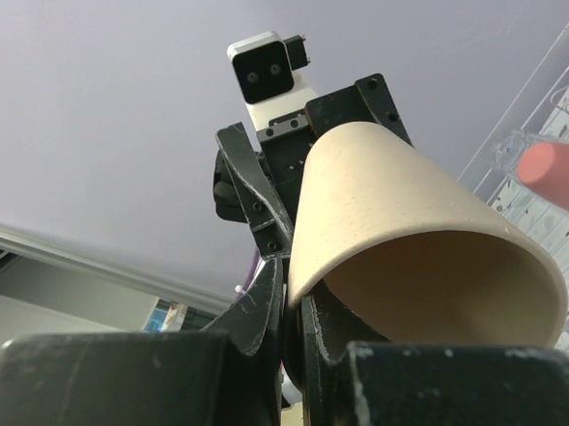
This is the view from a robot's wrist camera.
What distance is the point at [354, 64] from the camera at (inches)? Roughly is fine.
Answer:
Roughly 25 in.
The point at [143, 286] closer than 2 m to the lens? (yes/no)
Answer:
yes
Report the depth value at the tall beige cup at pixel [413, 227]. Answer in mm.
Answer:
Looks like 91 mm.
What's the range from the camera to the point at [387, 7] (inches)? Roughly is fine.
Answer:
It's roughly 23 in from the lens.
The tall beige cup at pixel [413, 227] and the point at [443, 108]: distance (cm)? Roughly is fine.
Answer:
~64 cm
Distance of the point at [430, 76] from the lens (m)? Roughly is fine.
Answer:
The point at [430, 76] sits about 0.63 m away.
